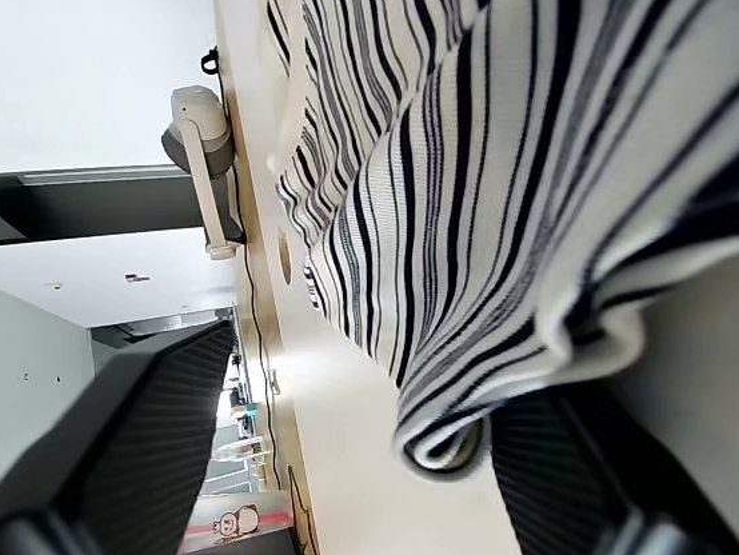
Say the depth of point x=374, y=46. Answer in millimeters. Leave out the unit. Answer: 123
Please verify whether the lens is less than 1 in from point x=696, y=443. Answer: no
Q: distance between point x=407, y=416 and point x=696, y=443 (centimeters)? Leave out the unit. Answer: 4.9
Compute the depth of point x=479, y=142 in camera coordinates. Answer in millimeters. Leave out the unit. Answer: 78
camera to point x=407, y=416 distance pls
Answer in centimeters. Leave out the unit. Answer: 8.6
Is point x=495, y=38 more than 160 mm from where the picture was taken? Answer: no
